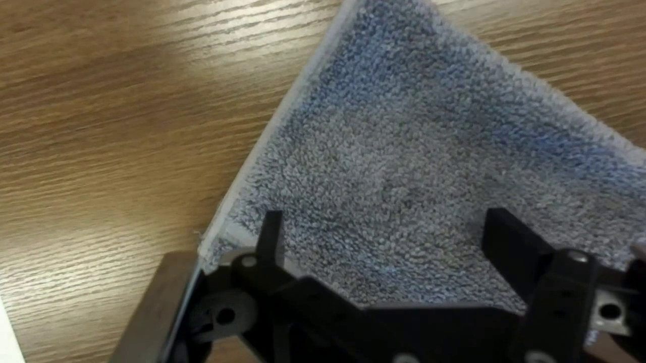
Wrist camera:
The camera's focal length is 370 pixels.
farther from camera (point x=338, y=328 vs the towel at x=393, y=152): towel at x=393, y=152
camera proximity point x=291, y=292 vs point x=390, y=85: point x=291, y=292
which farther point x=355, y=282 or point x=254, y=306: point x=355, y=282
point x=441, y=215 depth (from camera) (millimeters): 182
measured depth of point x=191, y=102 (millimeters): 194
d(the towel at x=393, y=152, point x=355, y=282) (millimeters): 70
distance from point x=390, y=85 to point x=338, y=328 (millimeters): 125
